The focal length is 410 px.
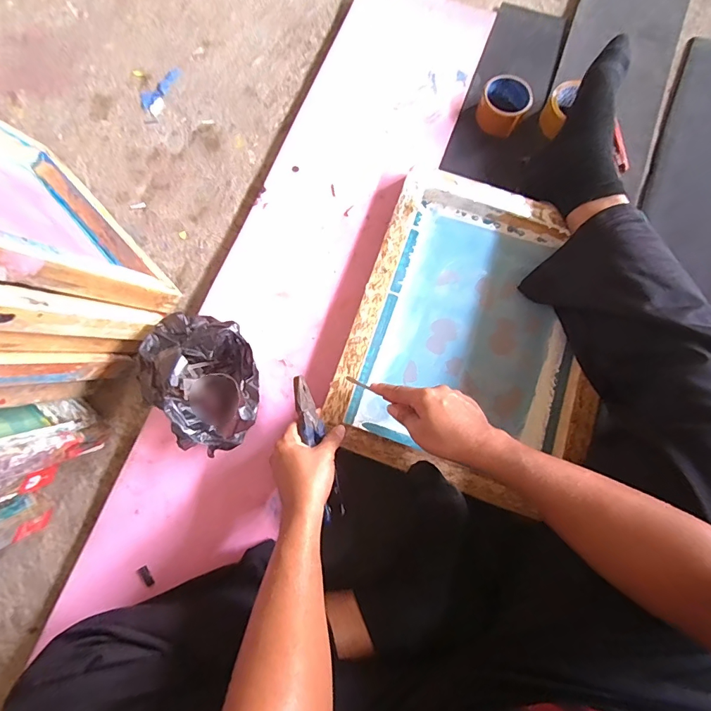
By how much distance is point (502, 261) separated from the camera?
26.04 inches

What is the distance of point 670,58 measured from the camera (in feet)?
2.48

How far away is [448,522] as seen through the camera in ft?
1.72

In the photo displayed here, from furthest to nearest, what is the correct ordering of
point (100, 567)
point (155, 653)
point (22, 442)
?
point (100, 567) > point (22, 442) > point (155, 653)

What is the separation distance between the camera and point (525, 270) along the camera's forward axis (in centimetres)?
64.9

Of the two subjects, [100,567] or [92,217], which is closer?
[100,567]

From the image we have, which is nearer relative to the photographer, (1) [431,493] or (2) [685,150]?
(1) [431,493]

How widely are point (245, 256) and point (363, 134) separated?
11.98 inches

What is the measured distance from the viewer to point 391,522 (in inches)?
21.21

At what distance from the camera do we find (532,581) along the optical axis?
48.0cm

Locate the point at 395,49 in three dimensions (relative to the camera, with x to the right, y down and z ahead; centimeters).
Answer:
(7.5, -56.9, 77.0)

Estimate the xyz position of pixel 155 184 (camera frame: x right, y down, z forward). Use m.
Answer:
(-0.344, -0.294, 0.710)

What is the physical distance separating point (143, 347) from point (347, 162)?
0.45 metres

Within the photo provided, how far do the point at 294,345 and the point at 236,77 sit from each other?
1.727 ft

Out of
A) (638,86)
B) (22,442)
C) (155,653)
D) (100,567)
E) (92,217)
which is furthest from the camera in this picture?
(638,86)

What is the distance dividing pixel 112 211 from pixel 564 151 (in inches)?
29.65

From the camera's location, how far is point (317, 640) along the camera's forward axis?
1.245 feet

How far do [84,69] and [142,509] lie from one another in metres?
0.78

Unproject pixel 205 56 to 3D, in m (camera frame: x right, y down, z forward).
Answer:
(-0.279, -0.554, 0.768)

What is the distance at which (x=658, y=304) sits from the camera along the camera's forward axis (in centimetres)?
49.6

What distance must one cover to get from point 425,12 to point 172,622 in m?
1.04

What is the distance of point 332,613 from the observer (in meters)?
0.49

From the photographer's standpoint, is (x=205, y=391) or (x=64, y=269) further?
(x=205, y=391)
